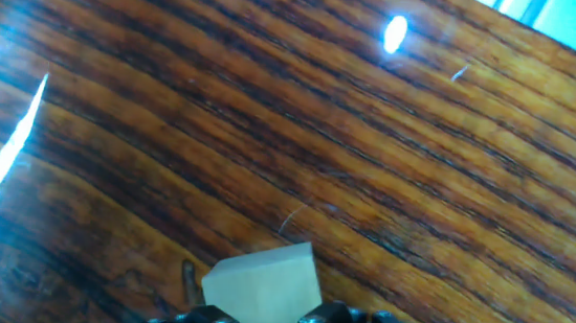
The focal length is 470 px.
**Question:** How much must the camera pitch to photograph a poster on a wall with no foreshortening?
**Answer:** About 86 degrees.

